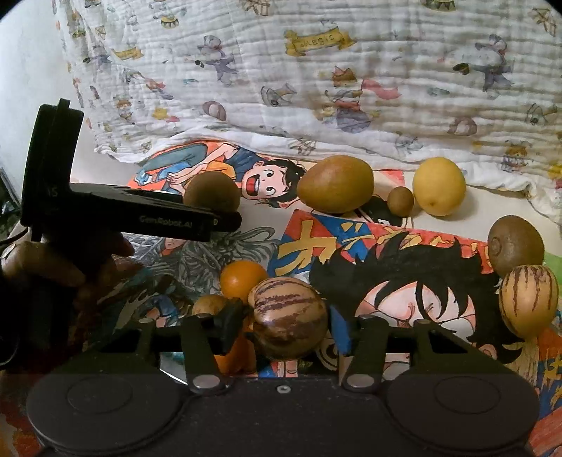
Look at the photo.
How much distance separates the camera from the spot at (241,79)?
Approximately 27.1 centimeters.
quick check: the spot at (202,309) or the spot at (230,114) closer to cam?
The spot at (202,309), by the look of it.
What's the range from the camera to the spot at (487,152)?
22.9 centimeters, roughly.
